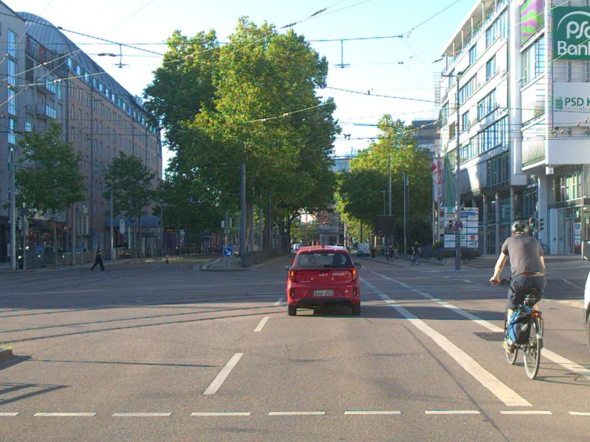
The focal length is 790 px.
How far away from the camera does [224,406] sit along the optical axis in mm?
7251

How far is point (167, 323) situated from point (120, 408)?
8356 millimetres

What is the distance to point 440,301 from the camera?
19819 mm

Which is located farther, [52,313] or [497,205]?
[497,205]

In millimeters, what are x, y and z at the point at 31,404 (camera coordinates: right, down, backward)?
(-2451, 1628, -7560)

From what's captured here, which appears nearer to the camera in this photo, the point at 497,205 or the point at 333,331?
the point at 333,331

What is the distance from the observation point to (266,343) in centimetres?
1167

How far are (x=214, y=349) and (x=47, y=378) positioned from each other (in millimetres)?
2829

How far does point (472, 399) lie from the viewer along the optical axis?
292 inches

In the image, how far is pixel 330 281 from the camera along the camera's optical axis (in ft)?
54.1

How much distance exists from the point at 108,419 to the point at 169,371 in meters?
2.35

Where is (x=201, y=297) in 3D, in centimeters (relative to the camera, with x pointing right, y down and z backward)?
(-268, 209, -2302)

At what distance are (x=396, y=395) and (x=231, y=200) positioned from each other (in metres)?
47.7

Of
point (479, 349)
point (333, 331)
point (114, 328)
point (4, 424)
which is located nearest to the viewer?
point (4, 424)

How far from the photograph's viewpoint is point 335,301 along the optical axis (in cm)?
1695

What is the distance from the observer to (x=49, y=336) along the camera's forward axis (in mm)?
13522

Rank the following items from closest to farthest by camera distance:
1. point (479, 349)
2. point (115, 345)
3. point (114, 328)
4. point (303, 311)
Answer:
1. point (479, 349)
2. point (115, 345)
3. point (114, 328)
4. point (303, 311)

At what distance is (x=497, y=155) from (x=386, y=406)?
2802 inches

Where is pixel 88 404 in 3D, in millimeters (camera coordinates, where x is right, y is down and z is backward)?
(-1907, 1620, -7459)

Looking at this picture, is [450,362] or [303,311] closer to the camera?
[450,362]

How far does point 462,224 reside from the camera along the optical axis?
2000 inches

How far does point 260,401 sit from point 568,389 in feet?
10.5

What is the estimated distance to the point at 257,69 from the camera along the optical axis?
56.1 metres
